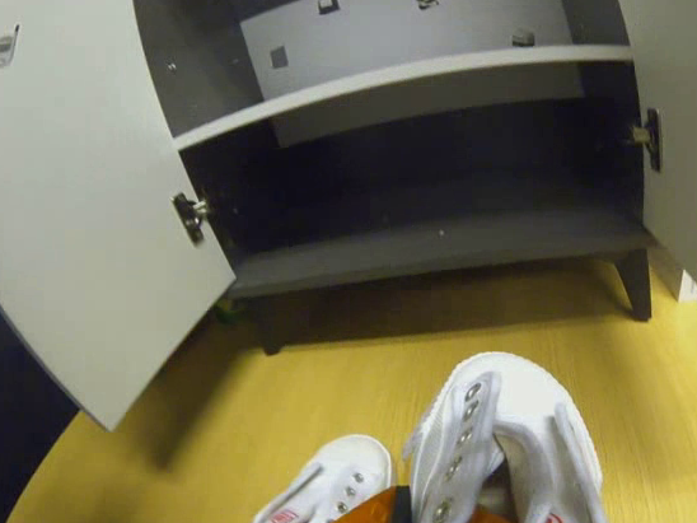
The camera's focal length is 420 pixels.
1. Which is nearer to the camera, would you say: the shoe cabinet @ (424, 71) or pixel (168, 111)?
shoe cabinet @ (424, 71)
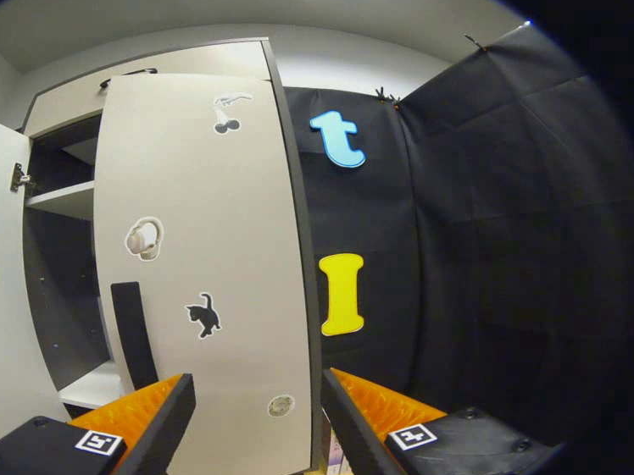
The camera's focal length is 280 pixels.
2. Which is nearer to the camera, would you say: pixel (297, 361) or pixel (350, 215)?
pixel (297, 361)
